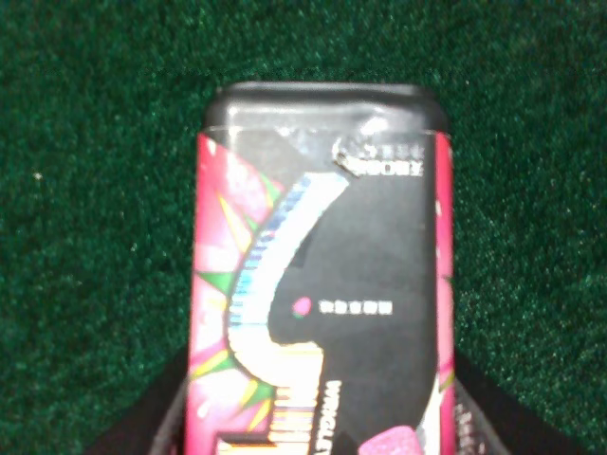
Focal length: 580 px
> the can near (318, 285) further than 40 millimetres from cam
Yes.
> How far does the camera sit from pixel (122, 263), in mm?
About 128 millimetres.
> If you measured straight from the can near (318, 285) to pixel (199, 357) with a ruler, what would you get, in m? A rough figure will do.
I get 0.02 metres.
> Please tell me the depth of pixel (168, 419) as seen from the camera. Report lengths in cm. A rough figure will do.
I'd say 8 centimetres.
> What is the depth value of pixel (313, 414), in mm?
It's 81 millimetres away.
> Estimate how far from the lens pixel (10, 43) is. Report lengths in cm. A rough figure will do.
Close to 13 centimetres.
